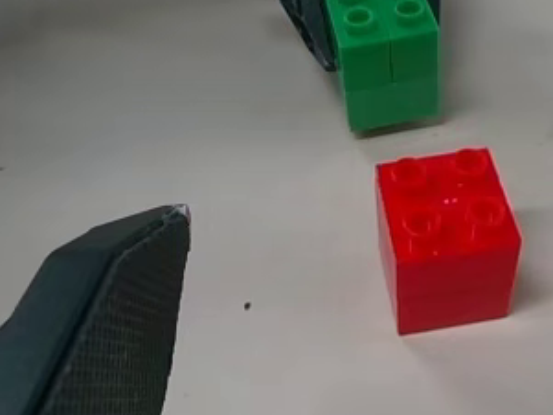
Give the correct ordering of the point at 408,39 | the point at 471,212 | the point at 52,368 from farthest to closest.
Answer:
the point at 408,39 → the point at 471,212 → the point at 52,368

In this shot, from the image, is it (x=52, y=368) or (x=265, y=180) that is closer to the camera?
(x=52, y=368)

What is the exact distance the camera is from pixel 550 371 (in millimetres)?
179

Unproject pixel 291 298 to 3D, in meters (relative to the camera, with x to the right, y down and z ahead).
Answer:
(0.005, 0.025, 0.205)

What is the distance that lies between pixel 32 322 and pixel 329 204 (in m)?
0.158

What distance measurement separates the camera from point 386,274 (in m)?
0.199

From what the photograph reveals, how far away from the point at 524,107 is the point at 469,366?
9.7 cm

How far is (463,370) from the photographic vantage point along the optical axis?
183mm

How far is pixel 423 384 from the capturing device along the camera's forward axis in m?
0.183

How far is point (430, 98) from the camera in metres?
0.232

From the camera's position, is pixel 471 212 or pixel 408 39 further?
pixel 408 39

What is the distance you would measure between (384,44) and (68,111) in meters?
0.120

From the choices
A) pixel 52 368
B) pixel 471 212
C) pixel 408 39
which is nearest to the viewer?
pixel 52 368

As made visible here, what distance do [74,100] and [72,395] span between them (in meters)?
0.219

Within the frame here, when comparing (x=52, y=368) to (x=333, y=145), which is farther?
(x=333, y=145)

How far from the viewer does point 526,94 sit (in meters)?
0.240

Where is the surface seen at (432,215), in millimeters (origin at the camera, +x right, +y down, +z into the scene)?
(37, 2, 168)

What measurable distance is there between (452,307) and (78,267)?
12.6 cm

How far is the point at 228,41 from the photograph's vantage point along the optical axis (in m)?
0.279

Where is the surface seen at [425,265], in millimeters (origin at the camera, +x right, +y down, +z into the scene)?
(35, 13, 168)

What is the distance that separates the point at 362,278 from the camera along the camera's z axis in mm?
206

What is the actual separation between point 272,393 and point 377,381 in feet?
0.087

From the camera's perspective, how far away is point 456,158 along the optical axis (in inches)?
7.01
